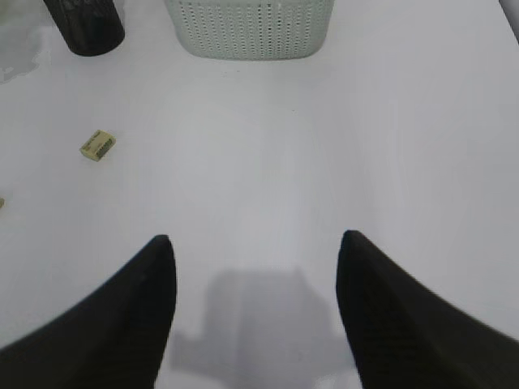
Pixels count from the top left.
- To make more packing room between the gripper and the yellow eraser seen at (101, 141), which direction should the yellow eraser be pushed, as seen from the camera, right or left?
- left
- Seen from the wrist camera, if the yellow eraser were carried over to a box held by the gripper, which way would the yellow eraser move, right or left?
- right
